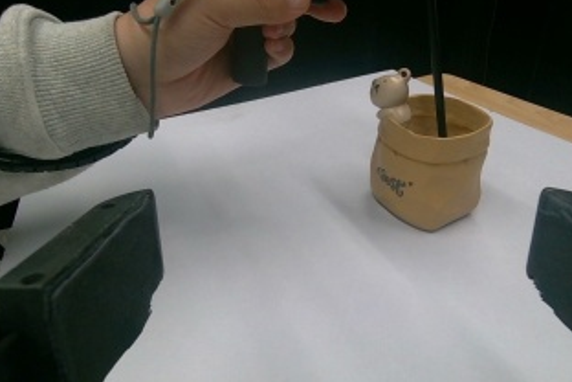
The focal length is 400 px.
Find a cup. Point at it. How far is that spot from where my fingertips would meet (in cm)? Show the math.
Where the fingertips would meet: pixel (338, 201), depth ≈ 11.2 cm
Cup: pixel (428, 173), depth ≈ 26.6 cm
Forward = object depth − fingertip depth = 26.6 − 11.2 = 15.4 cm
Right of the fingertips ≈ 7.2 cm
Down from the fingertips ≈ -0.9 cm
Distance = √(forward² + right² + down²) = √(15.4² + 7.2² + (-0.9)²) = 17.0 cm
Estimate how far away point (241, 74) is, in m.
0.267
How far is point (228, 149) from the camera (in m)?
0.420
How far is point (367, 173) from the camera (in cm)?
36.6
